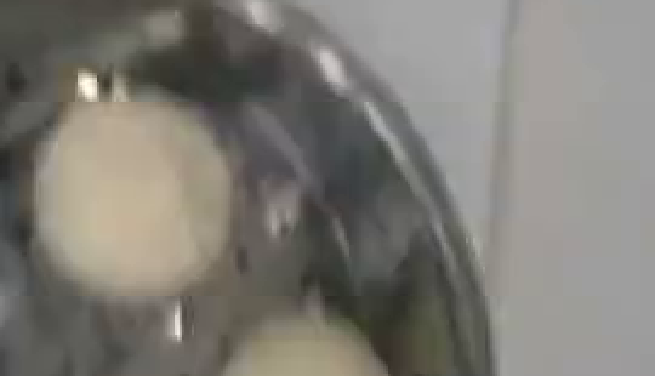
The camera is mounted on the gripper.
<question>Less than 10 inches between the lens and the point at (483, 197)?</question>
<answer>no</answer>
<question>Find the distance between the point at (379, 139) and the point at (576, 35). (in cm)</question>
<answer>34.3 centimetres</answer>
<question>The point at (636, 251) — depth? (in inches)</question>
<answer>19.6 inches</answer>
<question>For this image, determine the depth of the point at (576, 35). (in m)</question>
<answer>0.581 metres</answer>
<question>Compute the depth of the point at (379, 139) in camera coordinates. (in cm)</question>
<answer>28.8 centimetres</answer>
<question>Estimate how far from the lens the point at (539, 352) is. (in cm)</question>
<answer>54.1 centimetres</answer>
